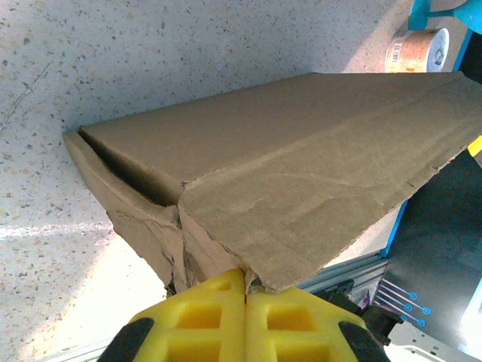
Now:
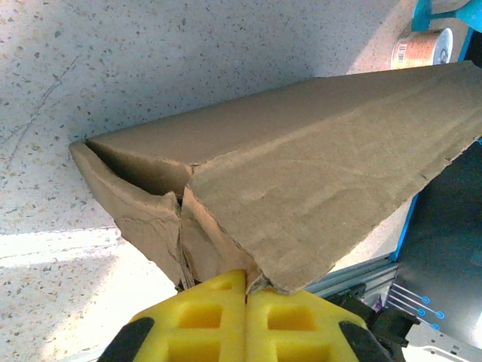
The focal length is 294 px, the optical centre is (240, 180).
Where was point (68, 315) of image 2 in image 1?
[47, 317]
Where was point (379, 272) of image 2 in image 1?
[368, 268]
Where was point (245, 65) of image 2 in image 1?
[229, 68]
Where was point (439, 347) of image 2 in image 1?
[419, 347]
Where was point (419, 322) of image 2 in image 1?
[402, 321]
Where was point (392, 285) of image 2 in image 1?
[381, 280]
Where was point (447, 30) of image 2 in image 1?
[444, 30]
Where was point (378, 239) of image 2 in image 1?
[367, 237]
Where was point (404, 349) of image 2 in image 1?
[385, 347]
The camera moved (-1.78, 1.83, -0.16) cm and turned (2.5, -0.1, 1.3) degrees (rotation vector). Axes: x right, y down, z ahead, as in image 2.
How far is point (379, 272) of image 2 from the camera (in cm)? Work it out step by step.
Same point in image 1: (368, 268)
Lens distortion: small
Without the rotation = (368, 268) rotated by (-2.5, 0.1, -1.3) degrees = (373, 279)
Disparity in y = 279 - 272 = 7 px, too small to triangulate
Depth ≈ 73.3 cm
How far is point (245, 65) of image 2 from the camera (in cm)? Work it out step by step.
Same point in image 1: (229, 68)
Lens distortion: small
Without the rotation = (229, 68) rotated by (-2.5, 0.1, -1.3) degrees = (227, 83)
Disparity in x = 227 - 245 = -18 px
Pixels from centre = 227 - 240 = -13 px
Depth = (focal length * move right - pixels from centre * move ahead) / disparity = (294 * (-1.78) - (-13) * (-0.16)) / (-18) = (-523.32 - 2.08) / (-18) = -525.4 / (-18) = 29.2 cm
